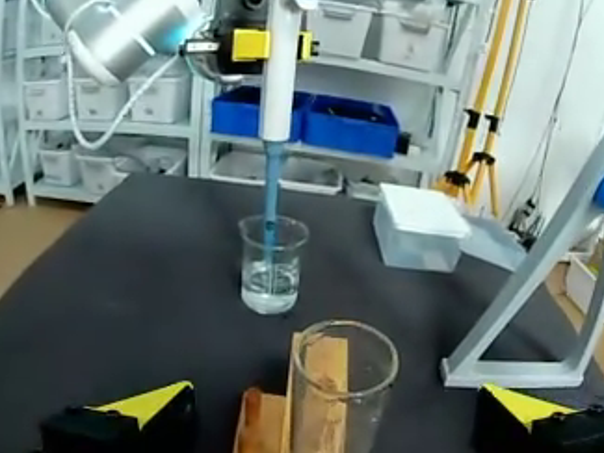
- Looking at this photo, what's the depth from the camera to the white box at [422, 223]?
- 47.2cm
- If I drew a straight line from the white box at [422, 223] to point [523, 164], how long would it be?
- 222.3cm
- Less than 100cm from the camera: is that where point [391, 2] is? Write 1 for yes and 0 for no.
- 0
